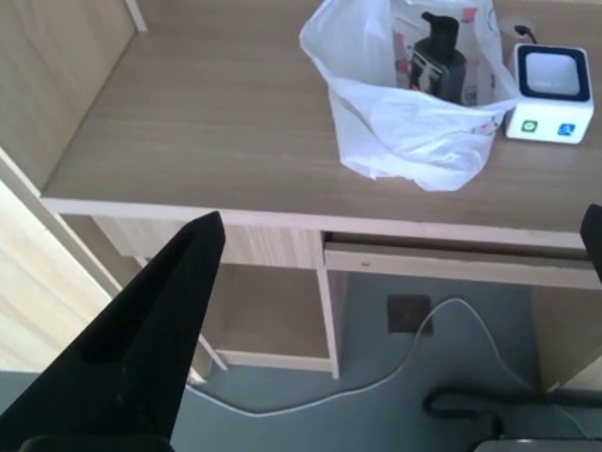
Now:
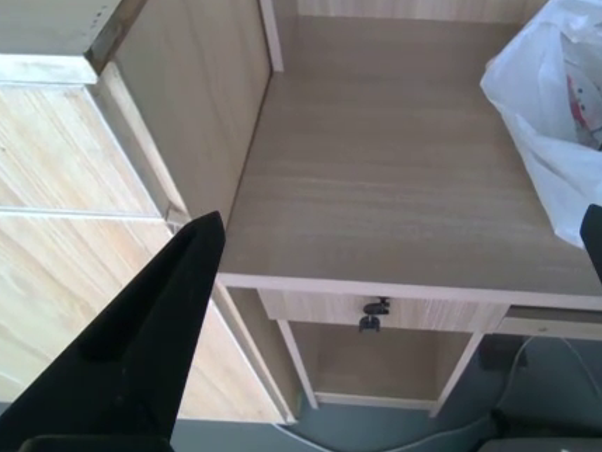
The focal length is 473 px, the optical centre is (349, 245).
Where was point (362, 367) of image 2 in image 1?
[266, 327]
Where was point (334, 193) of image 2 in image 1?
[165, 133]
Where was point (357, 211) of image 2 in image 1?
[181, 148]
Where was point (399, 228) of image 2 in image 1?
[215, 161]
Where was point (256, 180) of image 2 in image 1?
[97, 122]
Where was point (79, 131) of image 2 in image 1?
out of view
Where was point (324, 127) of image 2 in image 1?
[172, 79]
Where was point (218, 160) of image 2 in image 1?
[41, 96]
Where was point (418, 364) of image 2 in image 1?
[320, 325]
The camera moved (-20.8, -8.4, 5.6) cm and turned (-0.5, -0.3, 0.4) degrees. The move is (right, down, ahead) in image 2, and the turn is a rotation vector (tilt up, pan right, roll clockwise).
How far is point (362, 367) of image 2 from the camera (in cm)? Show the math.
Match in image 1: (266, 327)
Lens distortion: small
Without the rotation = (266, 327) rotated by (0.5, 0.3, -0.4) degrees = (269, 323)
Disparity in x = 269 - 362 = -93 px
Pixels from centre = 269 - 349 = -80 px
Depth = (focal length * move right - pixels from centre * move ahead) / disparity = (473 * (-20.8) - (-80) * 5.6) / (-93) = (-9838.4 - (-448)) / (-93) = -9390.4 / (-93) = 101.0 cm
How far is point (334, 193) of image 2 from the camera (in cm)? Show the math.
Match in image 1: (165, 133)
Lens distortion: small
Without the rotation = (165, 133) rotated by (0.5, 0.3, -0.4) degrees = (167, 130)
Disparity in x = 167 - 334 = -167 px
Pixels from centre = 167 - 349 = -182 px
Depth = (focal length * move right - pixels from centre * move ahead) / disparity = (473 * (-20.8) - (-182) * 5.6) / (-167) = (-9838.4 - (-1019.2)) / (-167) = -8819.2 / (-167) = 52.8 cm
